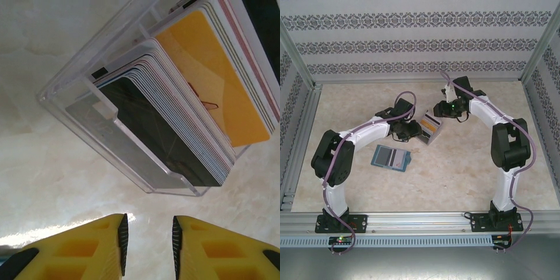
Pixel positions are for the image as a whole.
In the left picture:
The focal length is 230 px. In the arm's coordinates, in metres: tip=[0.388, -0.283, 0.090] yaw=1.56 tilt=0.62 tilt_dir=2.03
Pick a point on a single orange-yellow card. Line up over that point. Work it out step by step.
Single orange-yellow card: at (217, 87)
Spot straight below the gripper: (92, 175)
Gap right in the picture ≈ 0.047 m
Gap up in the picture ≈ 0.057 m
Picture right, in the arm's axes = (cos(yaw), sin(yaw)) = (cos(1.56), sin(1.56)) = (0.011, 1.000)
Picture up, in the arm's axes = (-sin(yaw), cos(yaw)) = (-1.000, 0.011)
Move = gap right × picture right + gap up × picture up = 0.047 × (0.011, 1.000) + 0.057 × (-1.000, 0.011) = (-0.056, 0.048) m
New position = tip + move = (0.388, -0.283) + (-0.056, 0.048) = (0.332, -0.235) m
Distance to move = √((-0.056)² + 0.048²) = 0.074 m
Lined up to begin with (within 0.02 m)? 0.074 ≥ 0.02, so no
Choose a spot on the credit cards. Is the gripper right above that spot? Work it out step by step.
Credit cards: at (158, 139)
Spot straight below the gripper: (92, 175)
Gap right in the picture ≈ 0.021 m
Gap up in the picture ≈ 0.029 m
Picture right, in the arm's axes = (cos(yaw), sin(yaw)) = (cos(1.56), sin(1.56)) = (0.011, 1.000)
Picture up, in the arm's axes = (-sin(yaw), cos(yaw)) = (-1.000, 0.011)
Move = gap right × picture right + gap up × picture up = 0.021 × (0.011, 1.000) + 0.029 × (-1.000, 0.011) = (-0.029, 0.021) m
New position = tip + move = (0.388, -0.283) + (-0.029, 0.021) = (0.359, -0.262) m
Distance to move = √((-0.029)² + 0.021²) = 0.036 m
Lined up (within 0.02 m)? 0.036 ≥ 0.02, so no
